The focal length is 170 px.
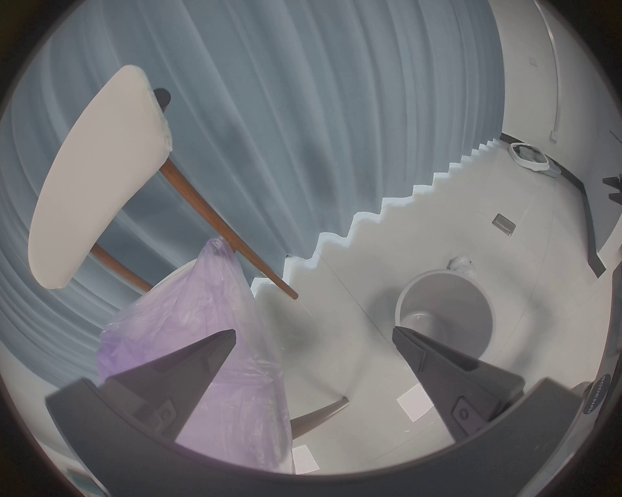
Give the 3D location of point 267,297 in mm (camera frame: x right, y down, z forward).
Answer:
(-190, 216, 715)

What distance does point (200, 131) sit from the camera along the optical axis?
0.31 m

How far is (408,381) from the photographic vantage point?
371mm

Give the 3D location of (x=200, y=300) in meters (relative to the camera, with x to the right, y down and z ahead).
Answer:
(-0.150, 0.070, 0.198)

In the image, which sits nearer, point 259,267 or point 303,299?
point 259,267

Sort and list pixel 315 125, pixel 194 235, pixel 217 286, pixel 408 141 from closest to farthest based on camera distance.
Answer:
1. pixel 217 286
2. pixel 315 125
3. pixel 194 235
4. pixel 408 141

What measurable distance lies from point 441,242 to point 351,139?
565 millimetres

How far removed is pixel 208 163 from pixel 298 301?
571 mm

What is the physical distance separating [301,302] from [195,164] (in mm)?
586

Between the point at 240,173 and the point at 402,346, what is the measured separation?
1.650 ft

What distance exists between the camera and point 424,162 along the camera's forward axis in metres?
0.69

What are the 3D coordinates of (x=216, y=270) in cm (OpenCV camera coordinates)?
(-13.8, 3.2, 22.5)

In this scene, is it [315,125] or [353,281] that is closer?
[315,125]

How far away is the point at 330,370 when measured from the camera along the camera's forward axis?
465mm

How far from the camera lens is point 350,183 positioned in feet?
2.09

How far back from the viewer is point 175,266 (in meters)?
0.43

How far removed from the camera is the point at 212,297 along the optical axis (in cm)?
19.9

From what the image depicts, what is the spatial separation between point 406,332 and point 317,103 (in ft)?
1.64

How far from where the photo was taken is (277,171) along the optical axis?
447 mm

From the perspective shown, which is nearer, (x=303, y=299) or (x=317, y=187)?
(x=317, y=187)

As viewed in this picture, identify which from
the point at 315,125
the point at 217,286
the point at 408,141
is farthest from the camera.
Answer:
the point at 408,141

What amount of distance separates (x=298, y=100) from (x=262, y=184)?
250 mm

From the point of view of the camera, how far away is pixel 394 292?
569mm
